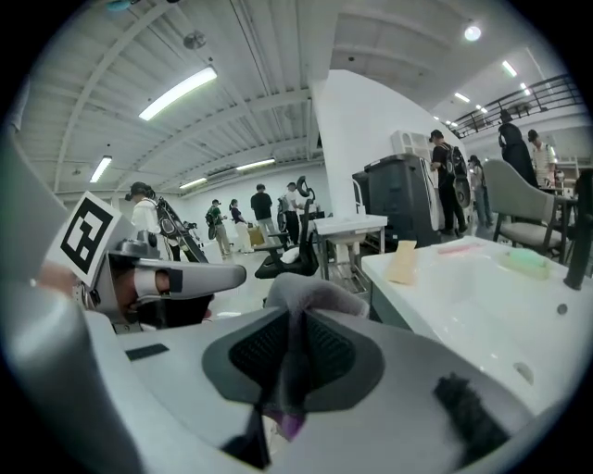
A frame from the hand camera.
The Euclidean distance from the point at <209, 141> to the grey towel located at <310, 292> measures 3.77 meters.
Of the point at <209, 141> and the grey towel located at <310, 292>, nearest the camera position is the grey towel located at <310, 292>.
Seen from the camera, of the point at <190, 194> and the point at <392, 177> the further one is the point at <190, 194>.
Measured from the camera, the point at <385, 136> is 1.99 meters away.
From the point at <190, 194> to the point at <259, 330> it is 5.76 meters.
The point at <385, 136> lies at a distance from the point at <392, 177> of about 1.74 meters.
The camera sees the point at <259, 330> at a depth of 0.07 meters.
